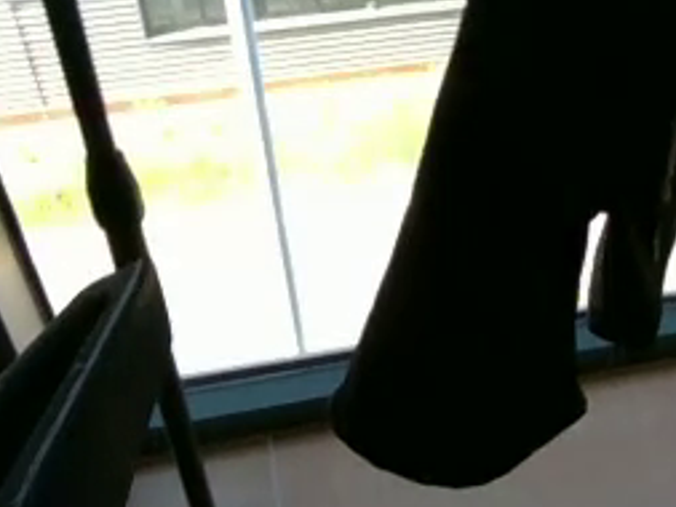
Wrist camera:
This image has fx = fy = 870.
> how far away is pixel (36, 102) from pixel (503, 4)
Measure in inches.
about 37.9 in
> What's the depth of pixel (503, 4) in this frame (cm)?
about 43.4 cm
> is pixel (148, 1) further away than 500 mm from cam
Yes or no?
yes
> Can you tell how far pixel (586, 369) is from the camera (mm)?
about 1563 mm
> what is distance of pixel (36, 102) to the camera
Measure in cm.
about 126.0 cm
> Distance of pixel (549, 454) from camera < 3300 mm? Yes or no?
yes
